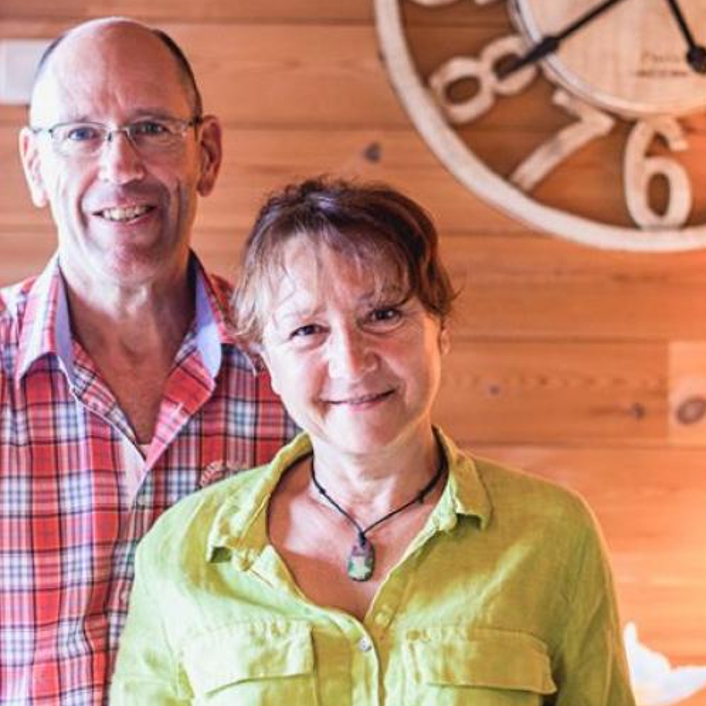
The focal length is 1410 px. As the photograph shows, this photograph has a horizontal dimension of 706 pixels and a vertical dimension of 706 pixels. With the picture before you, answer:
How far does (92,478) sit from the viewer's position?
5.02ft

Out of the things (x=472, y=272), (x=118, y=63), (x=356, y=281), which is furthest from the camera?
(x=472, y=272)

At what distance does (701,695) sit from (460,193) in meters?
0.87

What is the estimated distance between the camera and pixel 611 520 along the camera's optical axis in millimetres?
2207

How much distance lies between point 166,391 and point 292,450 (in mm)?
250

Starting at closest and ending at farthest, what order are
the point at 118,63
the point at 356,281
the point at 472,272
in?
the point at 356,281 < the point at 118,63 < the point at 472,272

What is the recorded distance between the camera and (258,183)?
2.21 metres

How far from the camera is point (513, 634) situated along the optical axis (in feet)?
4.05

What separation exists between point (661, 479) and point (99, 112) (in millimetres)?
1108

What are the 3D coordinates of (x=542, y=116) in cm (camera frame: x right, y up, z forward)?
(29, 37, 218)

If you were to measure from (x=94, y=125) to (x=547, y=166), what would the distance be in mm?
862

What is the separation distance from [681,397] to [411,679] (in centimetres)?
112

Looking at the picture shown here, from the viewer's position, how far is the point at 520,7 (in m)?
2.15

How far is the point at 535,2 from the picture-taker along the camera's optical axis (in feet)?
7.04

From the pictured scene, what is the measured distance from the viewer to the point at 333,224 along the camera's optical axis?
1.26 metres

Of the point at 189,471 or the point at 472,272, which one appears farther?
the point at 472,272

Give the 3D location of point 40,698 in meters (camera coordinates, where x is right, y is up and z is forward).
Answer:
(-0.33, -0.36, 1.49)

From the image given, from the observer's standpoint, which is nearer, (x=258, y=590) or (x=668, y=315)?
(x=258, y=590)

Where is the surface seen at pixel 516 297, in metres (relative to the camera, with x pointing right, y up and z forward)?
(0.26, 0.09, 2.20)

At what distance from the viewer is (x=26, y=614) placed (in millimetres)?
1499

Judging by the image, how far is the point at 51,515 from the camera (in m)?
1.52

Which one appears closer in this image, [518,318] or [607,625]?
[607,625]

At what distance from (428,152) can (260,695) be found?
1.15 meters
